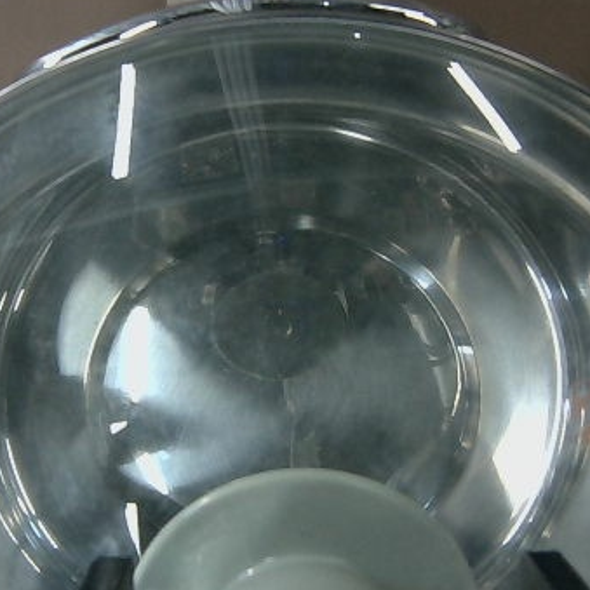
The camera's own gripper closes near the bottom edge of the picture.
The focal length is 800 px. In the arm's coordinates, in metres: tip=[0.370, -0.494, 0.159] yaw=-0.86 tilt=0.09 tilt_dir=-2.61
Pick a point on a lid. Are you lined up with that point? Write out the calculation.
Lid: pixel (253, 235)
Going straight down, the gripper lands at: (324, 584)
Error right in the picture ≈ -0.016 m
Error up in the picture ≈ 0.058 m
Picture right, in the arm's axes = (cos(yaw), sin(yaw)) = (cos(-0.86), sin(-0.86)) = (0.652, -0.758)
Picture up, in the arm's axes = (-sin(yaw), cos(yaw)) = (0.758, 0.652)
Move = error right × picture right + error up × picture up = -0.016 × (0.652, -0.758) + 0.058 × (0.758, 0.652) = (0.034, 0.050) m
Goal = tip + move = (0.370, -0.494) + (0.034, 0.050) = (0.404, -0.444) m
Distance to move = √(0.034² + 0.050²) = 0.060 m
Lined up (within 0.02 m)? 0.060 ≥ 0.02, so no
